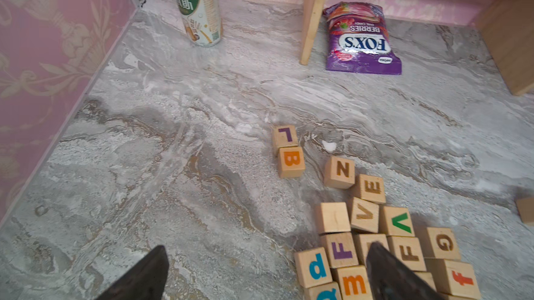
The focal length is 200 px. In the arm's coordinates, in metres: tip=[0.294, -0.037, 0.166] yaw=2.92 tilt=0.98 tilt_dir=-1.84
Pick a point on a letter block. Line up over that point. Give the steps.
Letter block: at (314, 272)
Going straight down, the gripper lands at: (258, 256)
Offset right in the picture ≈ 0.054 m
Offset up in the picture ≈ -0.013 m
Picture right, in the arm's axes = (cos(yaw), sin(yaw)) = (cos(2.92), sin(2.92)) = (-0.976, 0.220)
Picture up, in the arm's axes = (-sin(yaw), cos(yaw)) = (-0.220, -0.976)
Move = offset right × picture right + offset up × picture up = 0.054 × (-0.976, 0.220) + (-0.013) × (-0.220, -0.976) = (-0.050, 0.025) m
Goal = tip + move = (0.294, -0.037) + (-0.050, 0.025) = (0.244, -0.012) m
Length of the move = √((-0.050)² + 0.025²) = 0.056 m
Lined up before moving (within 0.02 m)? 0.056 ≥ 0.02, so no
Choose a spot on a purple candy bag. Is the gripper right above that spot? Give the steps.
Purple candy bag: at (360, 47)
Going straight down, the gripper lands at: (258, 256)
Offset right in the picture ≈ 0.170 m
Offset up in the picture ≈ 0.301 m
Picture right, in the arm's axes = (cos(yaw), sin(yaw)) = (cos(2.92), sin(2.92)) = (-0.976, 0.220)
Picture up, in the arm's axes = (-sin(yaw), cos(yaw)) = (-0.220, -0.976)
Move = offset right × picture right + offset up × picture up = 0.170 × (-0.976, 0.220) + 0.301 × (-0.220, -0.976) = (-0.232, -0.256) m
Goal = tip + move = (0.294, -0.037) + (-0.232, -0.256) = (0.062, -0.293) m
Length of the move = √((-0.232)² + (-0.256)²) = 0.345 m
Lined up (within 0.02 m)? 0.345 ≥ 0.02, so no
